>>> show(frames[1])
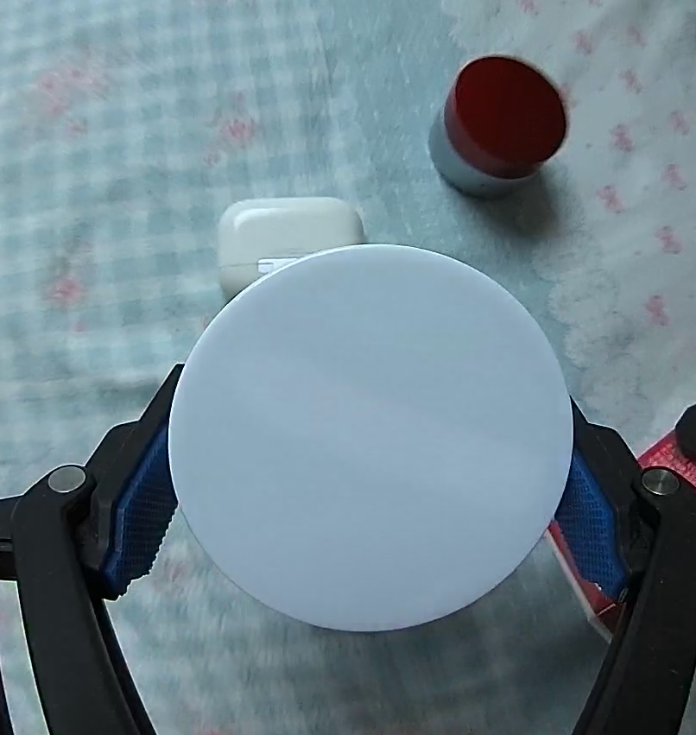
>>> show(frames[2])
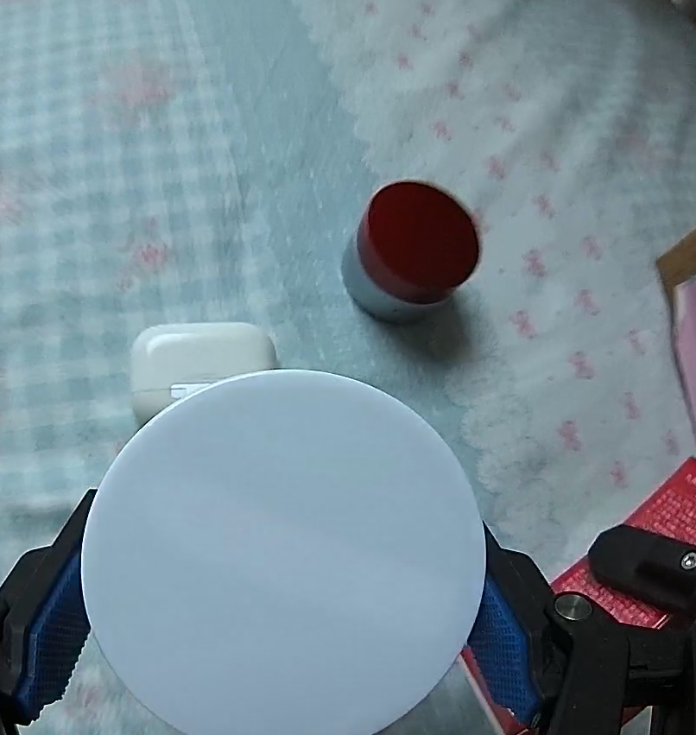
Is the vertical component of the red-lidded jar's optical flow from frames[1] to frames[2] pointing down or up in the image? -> down
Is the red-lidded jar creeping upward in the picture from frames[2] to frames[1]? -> yes
